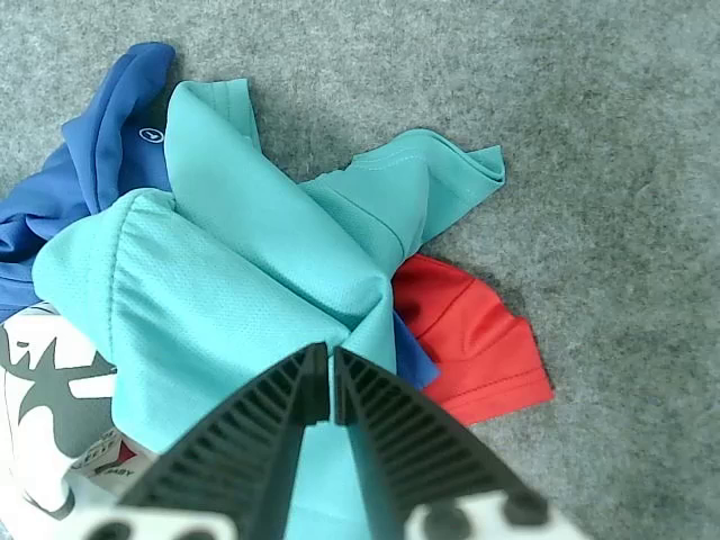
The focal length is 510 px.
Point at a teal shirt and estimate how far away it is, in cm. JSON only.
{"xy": [196, 284], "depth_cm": 16.3}
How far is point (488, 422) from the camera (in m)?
0.27
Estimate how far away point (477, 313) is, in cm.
24.6
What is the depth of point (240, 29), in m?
0.28
